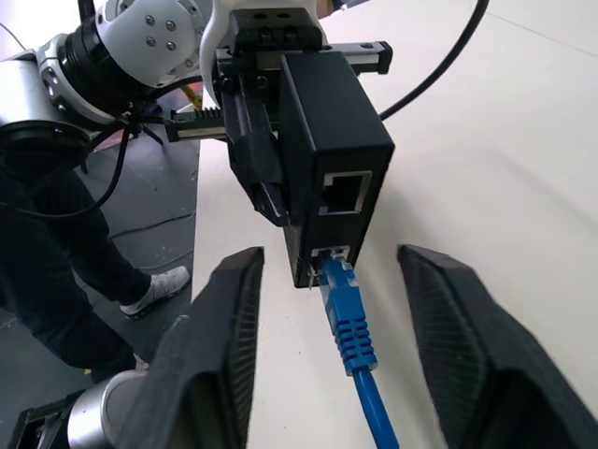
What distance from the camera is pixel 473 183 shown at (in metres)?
0.256

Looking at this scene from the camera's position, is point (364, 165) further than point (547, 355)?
Yes

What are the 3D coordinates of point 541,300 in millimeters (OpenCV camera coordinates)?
(129, 40, 190)

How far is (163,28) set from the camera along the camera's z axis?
19.9 cm

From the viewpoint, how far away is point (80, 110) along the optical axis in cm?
24.1

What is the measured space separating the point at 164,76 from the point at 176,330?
0.208 meters

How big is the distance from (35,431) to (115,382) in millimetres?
84

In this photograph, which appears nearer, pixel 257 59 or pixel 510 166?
pixel 257 59

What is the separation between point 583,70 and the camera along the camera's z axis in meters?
0.309

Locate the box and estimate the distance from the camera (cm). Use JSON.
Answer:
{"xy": [328, 140], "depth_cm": 9.2}

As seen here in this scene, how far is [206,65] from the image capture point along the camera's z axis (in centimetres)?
15.6

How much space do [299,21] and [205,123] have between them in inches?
2.30

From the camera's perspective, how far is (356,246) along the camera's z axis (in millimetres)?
118

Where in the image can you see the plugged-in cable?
[347, 322]

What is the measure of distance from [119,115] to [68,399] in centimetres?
25.5

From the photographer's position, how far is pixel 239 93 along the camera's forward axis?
136mm

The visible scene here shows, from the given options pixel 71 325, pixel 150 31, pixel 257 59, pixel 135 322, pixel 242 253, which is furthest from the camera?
pixel 135 322

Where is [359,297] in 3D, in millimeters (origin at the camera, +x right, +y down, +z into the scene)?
(19, 22, 110)

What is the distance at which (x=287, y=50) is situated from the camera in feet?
0.447
